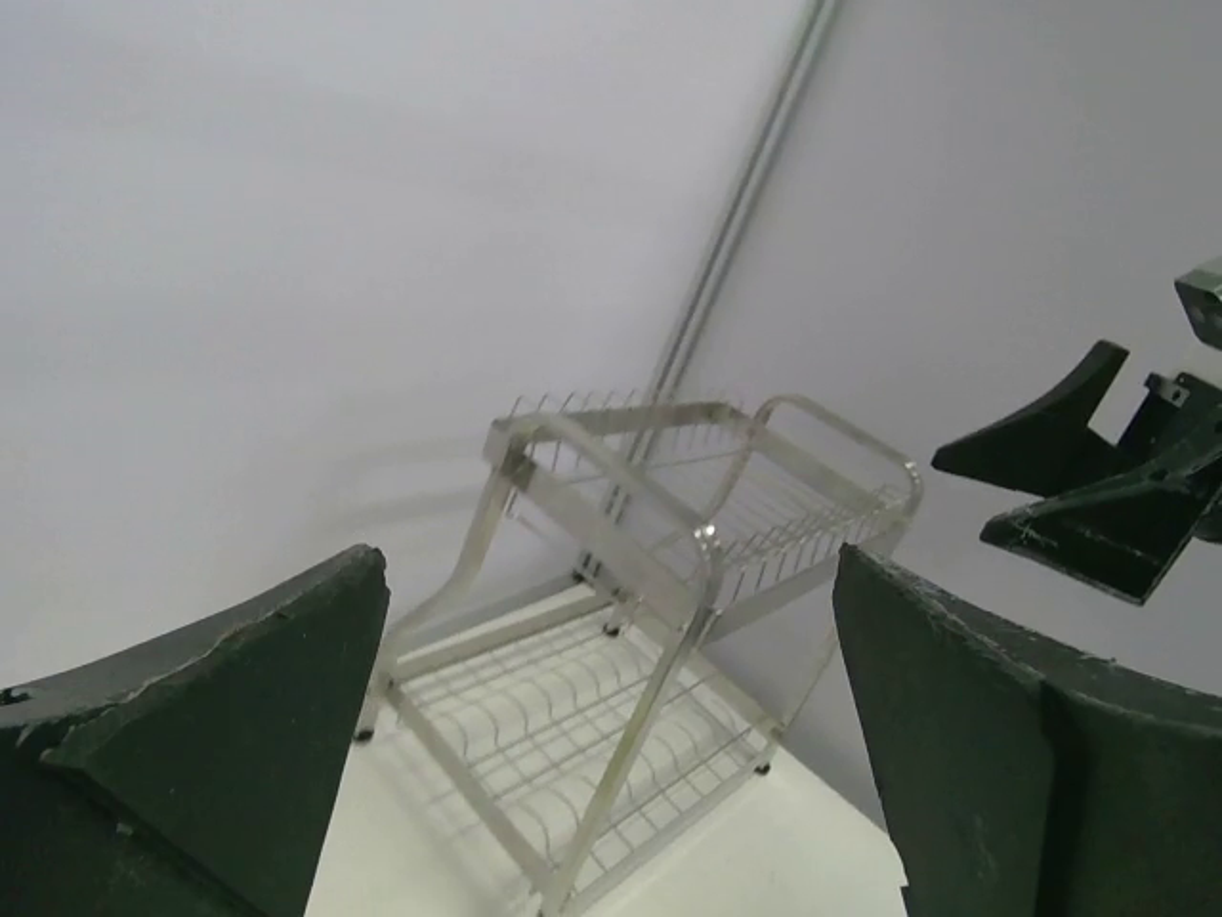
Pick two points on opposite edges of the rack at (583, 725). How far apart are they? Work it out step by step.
True size: about 50.5 cm
Opposite edges: (494, 835), (737, 407)
Size in pixels = sqrt((737 - 494)^2 + (835 - 407)^2) = 492 px
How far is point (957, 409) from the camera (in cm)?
80.0
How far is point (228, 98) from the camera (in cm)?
45.5
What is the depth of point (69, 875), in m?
0.066
